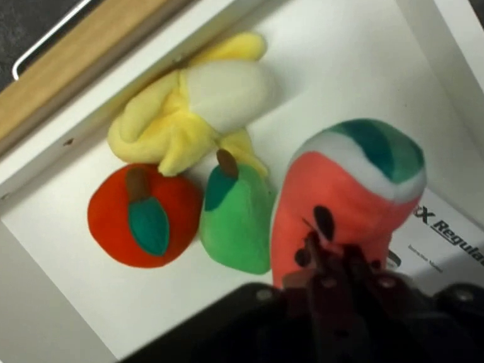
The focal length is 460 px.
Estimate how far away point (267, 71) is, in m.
0.297
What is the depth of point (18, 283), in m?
0.415
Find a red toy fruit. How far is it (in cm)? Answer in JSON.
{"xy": [178, 218], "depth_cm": 33.2}
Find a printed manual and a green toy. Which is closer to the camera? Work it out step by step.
Printed manual: pixel (459, 247), depth ~ 35.6 cm
Green toy: pixel (234, 227), depth ~ 32.2 cm
Comparison: 32.2 < 35.6
Closer to the camera: green toy
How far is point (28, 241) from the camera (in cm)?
43.4
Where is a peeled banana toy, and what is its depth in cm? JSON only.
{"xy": [229, 96], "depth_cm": 29.0}
